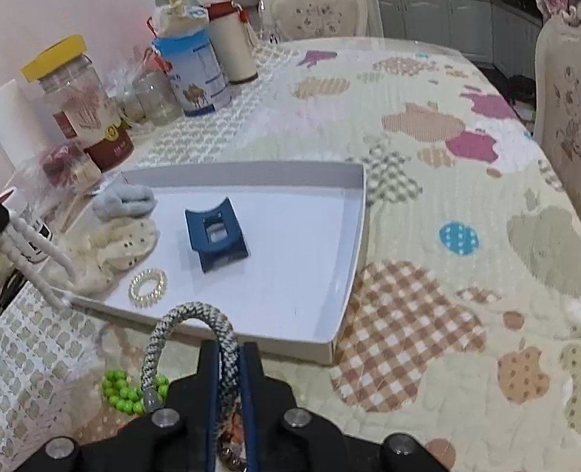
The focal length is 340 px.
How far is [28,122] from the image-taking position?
42.7 centimetres

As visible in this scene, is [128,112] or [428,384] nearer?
[428,384]

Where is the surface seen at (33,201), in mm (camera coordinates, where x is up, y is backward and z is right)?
(63, -414, -390)

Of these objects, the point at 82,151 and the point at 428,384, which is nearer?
the point at 428,384

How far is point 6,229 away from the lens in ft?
0.516

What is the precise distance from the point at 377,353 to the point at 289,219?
0.166 meters

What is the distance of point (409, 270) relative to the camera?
0.283m

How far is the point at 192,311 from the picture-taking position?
0.141m

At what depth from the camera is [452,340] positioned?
23.0cm

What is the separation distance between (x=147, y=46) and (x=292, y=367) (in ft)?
3.011

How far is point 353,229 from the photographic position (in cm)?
32.4

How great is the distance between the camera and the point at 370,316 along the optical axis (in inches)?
10.14

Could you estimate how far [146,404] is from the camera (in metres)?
0.120

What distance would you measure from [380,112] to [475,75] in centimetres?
30.2

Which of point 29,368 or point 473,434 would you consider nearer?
point 473,434

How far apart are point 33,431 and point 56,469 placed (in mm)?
283

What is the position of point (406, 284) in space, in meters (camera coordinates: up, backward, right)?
(-0.039, -0.273, 0.099)
